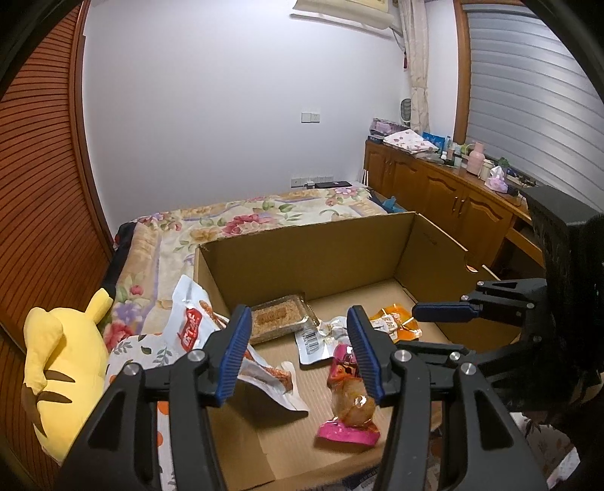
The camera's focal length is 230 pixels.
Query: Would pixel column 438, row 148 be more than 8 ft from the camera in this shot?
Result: no
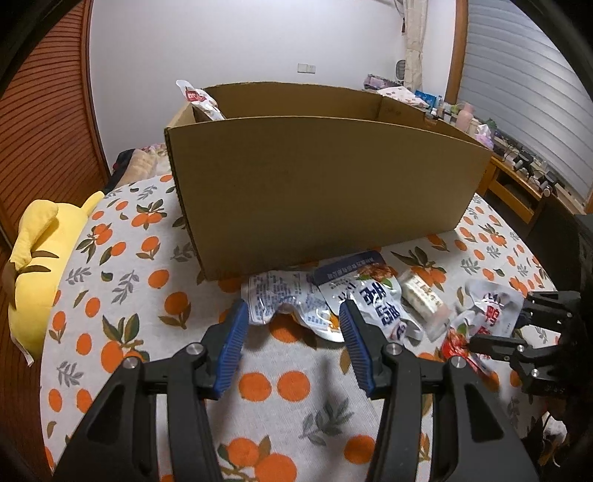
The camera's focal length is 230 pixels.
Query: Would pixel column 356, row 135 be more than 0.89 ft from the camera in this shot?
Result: no
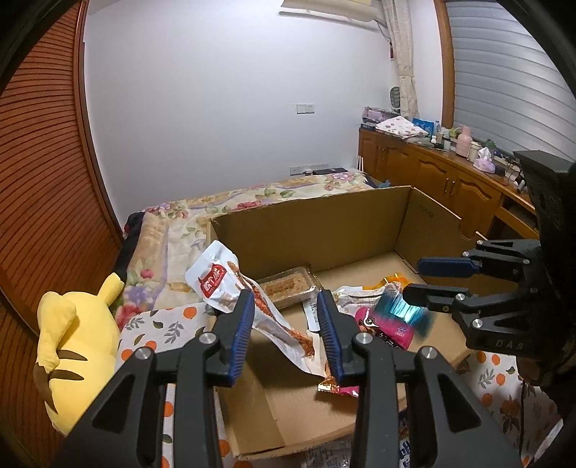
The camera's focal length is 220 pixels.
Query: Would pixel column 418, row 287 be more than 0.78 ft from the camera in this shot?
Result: no
